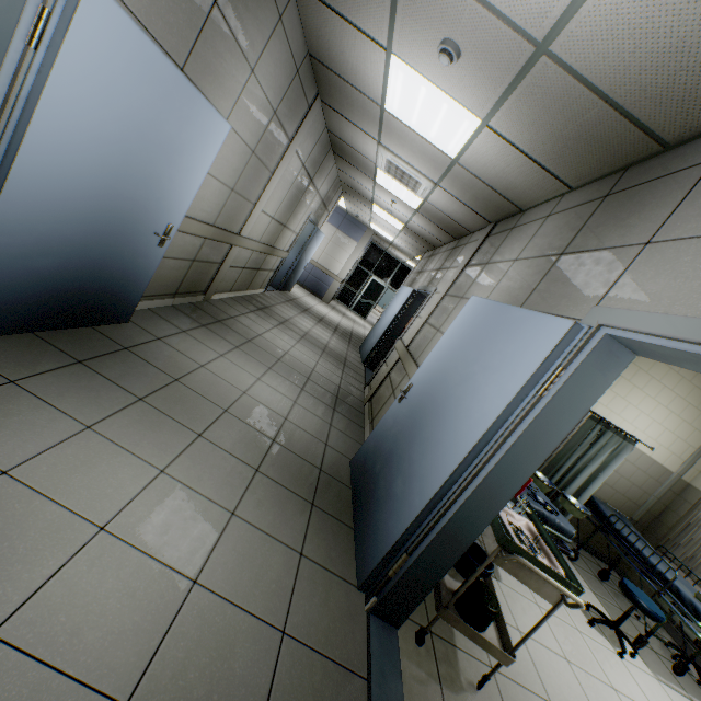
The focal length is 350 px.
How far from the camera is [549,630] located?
10.2 ft

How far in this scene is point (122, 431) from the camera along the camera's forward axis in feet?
7.26

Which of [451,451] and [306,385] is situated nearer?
[451,451]

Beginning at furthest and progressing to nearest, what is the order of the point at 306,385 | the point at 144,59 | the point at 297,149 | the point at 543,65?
the point at 297,149
the point at 306,385
the point at 543,65
the point at 144,59

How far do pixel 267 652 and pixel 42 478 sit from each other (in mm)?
1341

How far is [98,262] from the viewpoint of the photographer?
259cm

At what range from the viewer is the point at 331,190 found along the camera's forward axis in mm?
8664

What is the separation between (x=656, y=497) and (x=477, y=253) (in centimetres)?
495

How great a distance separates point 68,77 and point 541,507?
4449 millimetres

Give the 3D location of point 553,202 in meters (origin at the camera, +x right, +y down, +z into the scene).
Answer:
(1.98, -1.45, 3.42)

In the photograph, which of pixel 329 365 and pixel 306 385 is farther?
pixel 329 365

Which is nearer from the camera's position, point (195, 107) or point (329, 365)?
point (195, 107)

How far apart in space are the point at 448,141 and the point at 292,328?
14.8 feet

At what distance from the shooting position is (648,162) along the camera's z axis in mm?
2285

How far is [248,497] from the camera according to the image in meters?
2.36

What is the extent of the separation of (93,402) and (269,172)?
3793 millimetres

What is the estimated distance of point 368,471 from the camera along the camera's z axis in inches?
119

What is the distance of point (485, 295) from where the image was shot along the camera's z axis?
11.8 ft

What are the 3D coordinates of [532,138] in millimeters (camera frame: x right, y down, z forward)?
(1464, -1702, 2814)

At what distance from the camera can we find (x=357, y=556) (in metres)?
2.40

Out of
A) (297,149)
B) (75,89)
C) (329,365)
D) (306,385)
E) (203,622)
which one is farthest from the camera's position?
(329,365)

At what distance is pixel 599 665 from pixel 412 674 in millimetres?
2427

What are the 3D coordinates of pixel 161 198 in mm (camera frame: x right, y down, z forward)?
(-1493, -1199, 2770)
